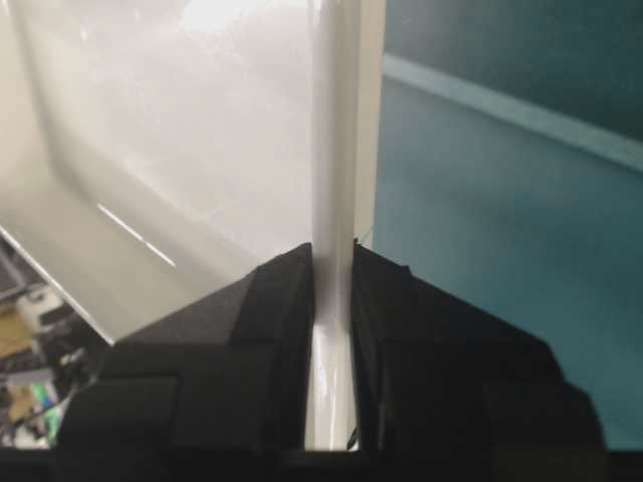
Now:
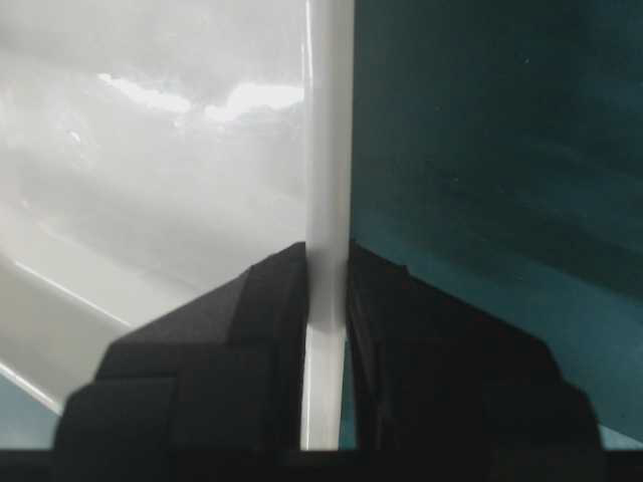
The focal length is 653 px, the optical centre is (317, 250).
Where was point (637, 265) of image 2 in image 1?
out of view
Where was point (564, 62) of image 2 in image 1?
out of view
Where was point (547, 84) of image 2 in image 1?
out of view
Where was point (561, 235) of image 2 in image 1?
out of view
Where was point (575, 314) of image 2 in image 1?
out of view
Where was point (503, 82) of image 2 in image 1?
out of view
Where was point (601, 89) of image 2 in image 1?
out of view
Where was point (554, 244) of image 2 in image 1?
out of view
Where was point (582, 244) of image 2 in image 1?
out of view
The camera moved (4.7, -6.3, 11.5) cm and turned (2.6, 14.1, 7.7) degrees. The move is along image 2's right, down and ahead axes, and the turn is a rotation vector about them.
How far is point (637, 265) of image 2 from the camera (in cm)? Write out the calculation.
Match in image 1: out of view, so can't triangulate
Depth by eye ≈ 14.0 cm
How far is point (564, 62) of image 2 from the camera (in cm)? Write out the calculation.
Match in image 1: out of view, so can't triangulate
Depth by eye ≈ 13.2 cm
